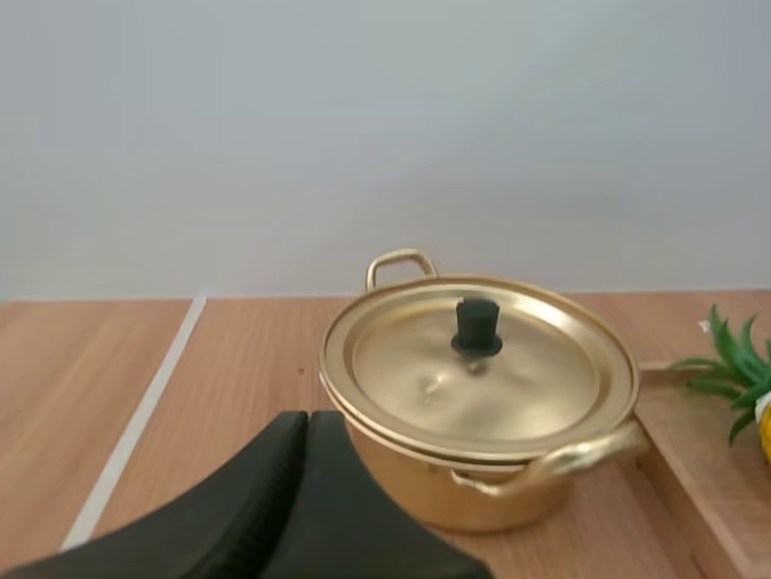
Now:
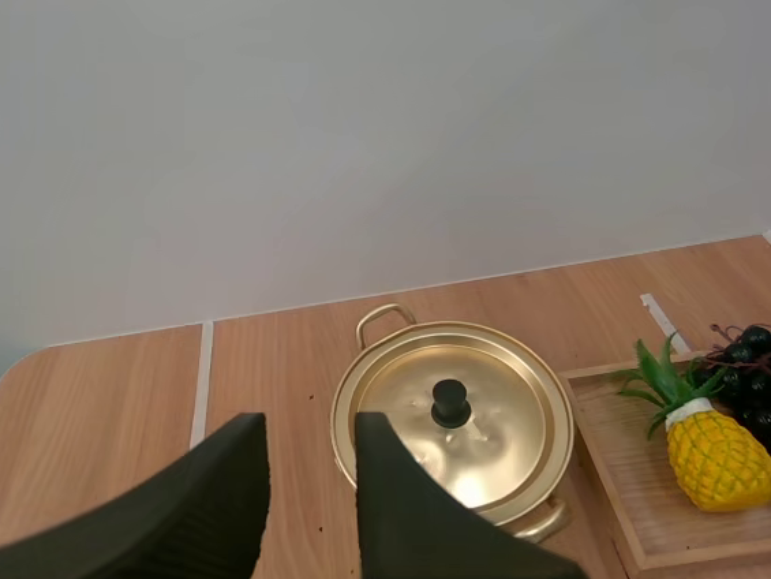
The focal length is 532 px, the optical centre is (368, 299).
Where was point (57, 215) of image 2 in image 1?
[67, 126]
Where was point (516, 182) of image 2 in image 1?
[559, 168]
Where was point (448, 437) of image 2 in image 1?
[471, 366]
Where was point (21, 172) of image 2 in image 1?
[42, 66]
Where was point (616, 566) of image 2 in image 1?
out of view
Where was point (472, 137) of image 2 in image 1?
[517, 103]
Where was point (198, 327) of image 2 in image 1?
[188, 300]
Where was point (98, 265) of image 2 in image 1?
[96, 199]
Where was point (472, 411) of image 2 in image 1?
[505, 347]
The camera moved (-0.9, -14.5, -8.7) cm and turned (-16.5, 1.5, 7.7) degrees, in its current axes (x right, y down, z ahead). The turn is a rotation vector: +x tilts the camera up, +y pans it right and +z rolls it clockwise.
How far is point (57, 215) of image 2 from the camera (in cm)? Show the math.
In image 1: (67, 126)
Lens distortion: small
With the camera's turn undone = (67, 126) rotated by (16.5, -1.5, -7.7) degrees = (-31, -18)
Disparity in y = -18 - 215 = -233 px
Pixels from centre = -18 - 299 = -317 px
Depth = (focal length × move down - pixels from centre × move ahead) / disparity = (532 × (-14.5) - (-317) × (-8.7)) / (-233) = (-7714 - 2757.9) / (-233) = -10471.9 / (-233) = 44.9 cm
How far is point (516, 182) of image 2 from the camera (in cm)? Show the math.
In image 1: (559, 168)
Lens distortion: small
With the camera's turn undone = (559, 168) rotated by (16.5, -1.5, -7.7) degrees = (535, -38)
Disparity in y = -38 - 182 = -220 px
Pixels from centre = -38 - 299 = -337 px
Depth = (focal length × move down - pixels from centre × move ahead) / disparity = (532 × (-14.5) - (-337) × (-8.7)) / (-220) = (-7714 - 2931.9) / (-220) = -10645.9 / (-220) = 48.4 cm
